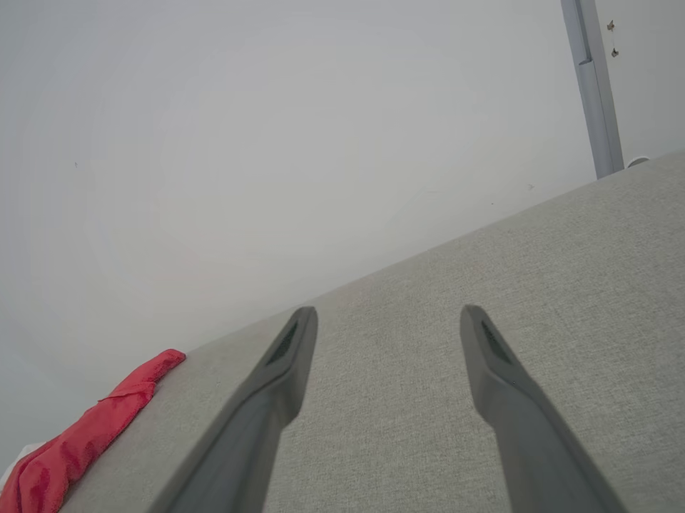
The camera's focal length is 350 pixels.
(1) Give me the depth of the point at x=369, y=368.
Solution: ~32.0 centimetres
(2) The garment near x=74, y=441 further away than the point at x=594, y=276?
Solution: yep
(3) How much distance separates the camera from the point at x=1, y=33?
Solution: ~56.2 centimetres
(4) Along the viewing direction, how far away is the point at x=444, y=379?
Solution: ~26.6 centimetres
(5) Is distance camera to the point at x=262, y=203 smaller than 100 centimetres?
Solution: yep
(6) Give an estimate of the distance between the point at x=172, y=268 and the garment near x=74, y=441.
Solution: ~32.8 centimetres
